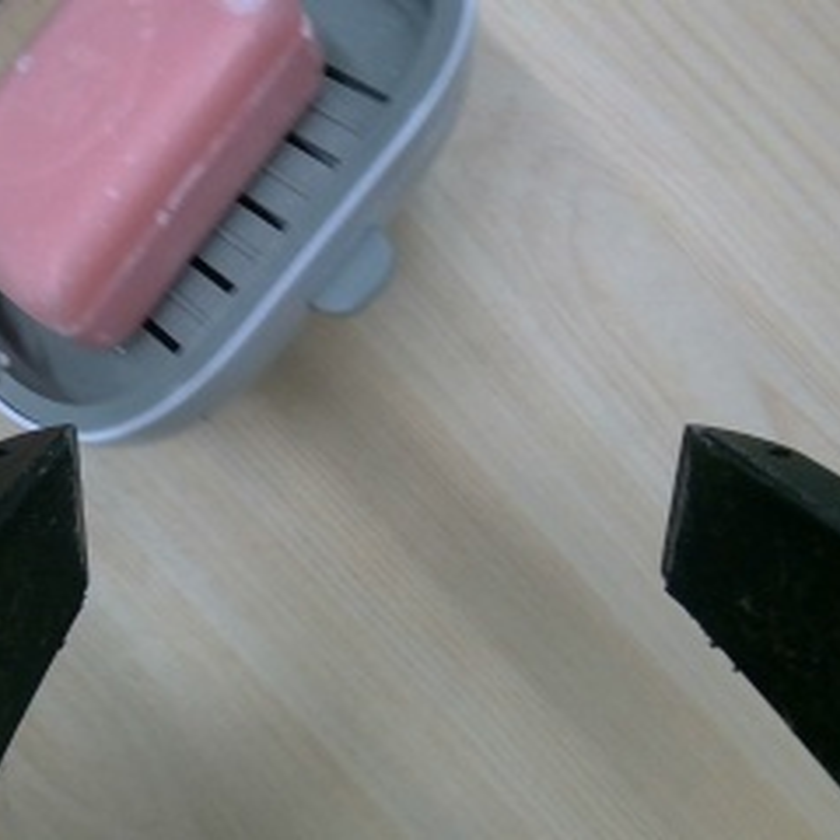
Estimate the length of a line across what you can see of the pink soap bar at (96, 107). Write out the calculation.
Real span ≈ 4.8 cm
Opposite edges: (25, 53), (226, 205)
Span in pixels = √((226 − 25)² + (205 − 53)²) = 252 px
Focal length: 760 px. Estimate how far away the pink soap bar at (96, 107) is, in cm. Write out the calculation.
Depth = focal length × real span ÷ span in pixels = 760 × 4.8 ÷ 252 = 14.5 cm
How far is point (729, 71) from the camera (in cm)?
19.7
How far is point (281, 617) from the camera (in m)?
0.202
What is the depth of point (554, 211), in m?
0.198
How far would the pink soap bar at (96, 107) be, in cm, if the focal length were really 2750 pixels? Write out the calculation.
Depth = focal length × real span ÷ span in pixels = 2750 × 4.8 ÷ 252 = 52.4 cm
